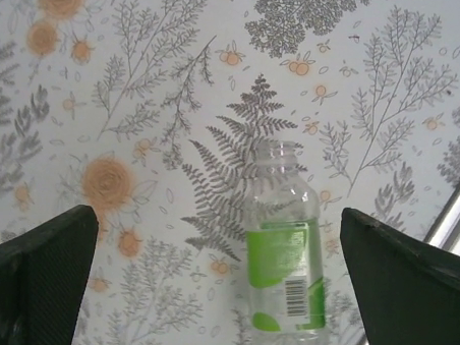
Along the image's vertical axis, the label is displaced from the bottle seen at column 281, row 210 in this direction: down.
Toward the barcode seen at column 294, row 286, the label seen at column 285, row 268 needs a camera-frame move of 0.7 centimetres right, 1.3 centimetres down and 0.0 centimetres forward.
